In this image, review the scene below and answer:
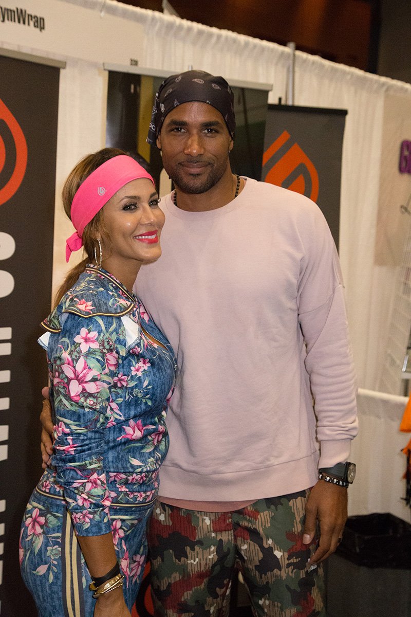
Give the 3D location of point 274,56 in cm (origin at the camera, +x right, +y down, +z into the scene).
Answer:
(34, -123, 303)

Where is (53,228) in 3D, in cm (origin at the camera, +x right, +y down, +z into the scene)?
(-57, -30, 234)

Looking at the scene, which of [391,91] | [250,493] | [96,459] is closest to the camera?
[96,459]

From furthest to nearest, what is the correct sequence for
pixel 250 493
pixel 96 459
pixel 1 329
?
pixel 1 329, pixel 250 493, pixel 96 459

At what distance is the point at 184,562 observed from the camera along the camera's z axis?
62.7 inches

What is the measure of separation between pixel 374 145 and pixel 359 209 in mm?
377

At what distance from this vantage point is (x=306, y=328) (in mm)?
1634

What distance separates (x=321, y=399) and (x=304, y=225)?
0.45 metres

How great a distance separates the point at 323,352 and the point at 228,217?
1.42 ft

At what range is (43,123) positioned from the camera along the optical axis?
2256mm

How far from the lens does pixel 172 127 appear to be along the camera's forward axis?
1651mm

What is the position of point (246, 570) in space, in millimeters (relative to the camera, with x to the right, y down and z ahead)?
(108, 682, 1607)

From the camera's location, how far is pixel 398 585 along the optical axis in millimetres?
2633

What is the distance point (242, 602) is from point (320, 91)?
252 centimetres

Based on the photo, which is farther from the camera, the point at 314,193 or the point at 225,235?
the point at 314,193

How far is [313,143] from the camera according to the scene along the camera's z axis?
9.46ft

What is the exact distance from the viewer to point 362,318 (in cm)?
362

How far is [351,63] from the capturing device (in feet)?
15.0

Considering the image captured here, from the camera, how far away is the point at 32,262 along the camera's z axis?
228 centimetres

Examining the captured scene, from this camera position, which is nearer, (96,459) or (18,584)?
(96,459)

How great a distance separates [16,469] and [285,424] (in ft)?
3.84

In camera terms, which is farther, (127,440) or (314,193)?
(314,193)

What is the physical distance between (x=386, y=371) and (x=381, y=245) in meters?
0.74
